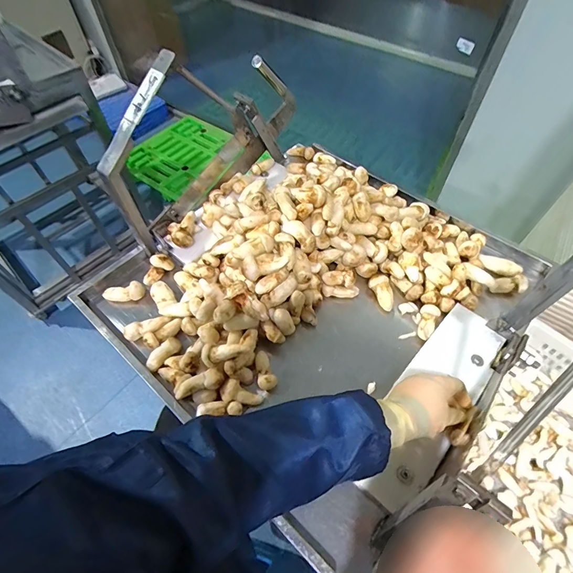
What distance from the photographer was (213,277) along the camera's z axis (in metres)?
0.616

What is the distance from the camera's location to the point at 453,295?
555 mm

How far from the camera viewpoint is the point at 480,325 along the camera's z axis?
1.793ft

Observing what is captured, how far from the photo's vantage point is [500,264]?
1.989 feet

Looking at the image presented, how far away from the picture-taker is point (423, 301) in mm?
578

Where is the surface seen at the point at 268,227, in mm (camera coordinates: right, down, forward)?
(-29, -95, 567)

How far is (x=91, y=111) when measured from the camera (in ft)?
3.580

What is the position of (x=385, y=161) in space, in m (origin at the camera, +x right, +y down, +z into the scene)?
(0.498, -0.624, 1.755)

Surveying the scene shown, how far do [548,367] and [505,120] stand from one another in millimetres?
793

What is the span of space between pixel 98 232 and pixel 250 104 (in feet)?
4.566

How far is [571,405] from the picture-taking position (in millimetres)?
716

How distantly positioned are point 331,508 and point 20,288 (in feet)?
4.790

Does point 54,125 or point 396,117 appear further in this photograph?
point 396,117

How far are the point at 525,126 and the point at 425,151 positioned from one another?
65.8 cm

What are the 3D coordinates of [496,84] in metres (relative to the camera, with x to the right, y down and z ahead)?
(0.631, -0.608, 1.054)

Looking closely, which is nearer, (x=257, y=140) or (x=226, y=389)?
(x=226, y=389)

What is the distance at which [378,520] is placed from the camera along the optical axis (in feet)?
1.392

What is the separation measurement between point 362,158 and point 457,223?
124.8cm

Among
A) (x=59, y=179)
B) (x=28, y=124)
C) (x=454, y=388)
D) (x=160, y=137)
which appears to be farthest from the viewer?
(x=160, y=137)

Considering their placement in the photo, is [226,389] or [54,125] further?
[54,125]

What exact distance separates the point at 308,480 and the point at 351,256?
0.362 m

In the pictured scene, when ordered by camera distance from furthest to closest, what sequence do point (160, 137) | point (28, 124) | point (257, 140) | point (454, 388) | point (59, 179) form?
point (160, 137)
point (59, 179)
point (28, 124)
point (257, 140)
point (454, 388)

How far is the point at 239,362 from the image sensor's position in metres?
0.503
